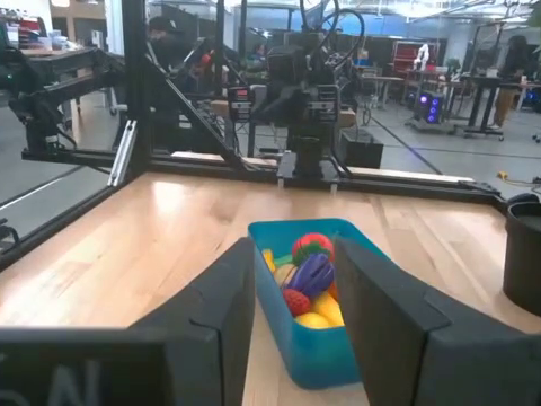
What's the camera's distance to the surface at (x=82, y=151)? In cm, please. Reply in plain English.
Looking through the camera, the surface at (x=82, y=151) is about 86.5 centimetres away.
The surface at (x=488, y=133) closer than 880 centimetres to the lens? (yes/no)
Yes
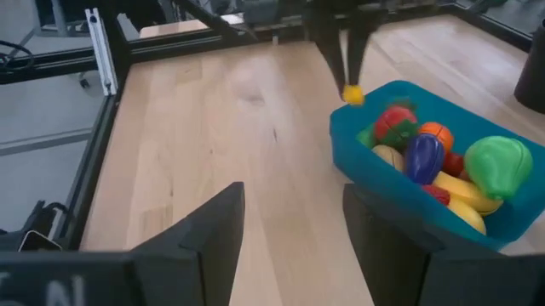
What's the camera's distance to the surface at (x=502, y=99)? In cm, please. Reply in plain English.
Looking through the camera, the surface at (x=502, y=99) is about 41.6 centimetres away.
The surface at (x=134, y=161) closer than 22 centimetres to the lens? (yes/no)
No
